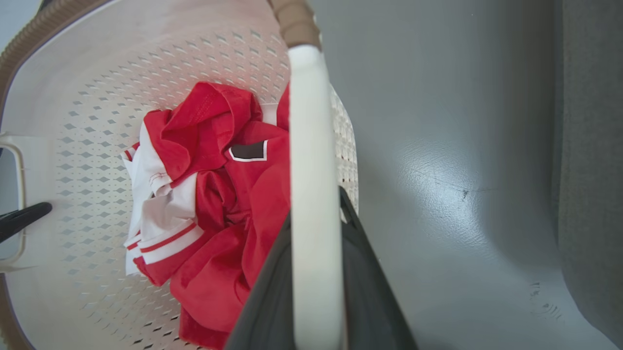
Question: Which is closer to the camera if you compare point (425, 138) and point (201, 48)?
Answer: Point (201, 48)

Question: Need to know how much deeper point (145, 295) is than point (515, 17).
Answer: Approximately 0.056 m

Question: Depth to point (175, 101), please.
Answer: Approximately 0.217 m

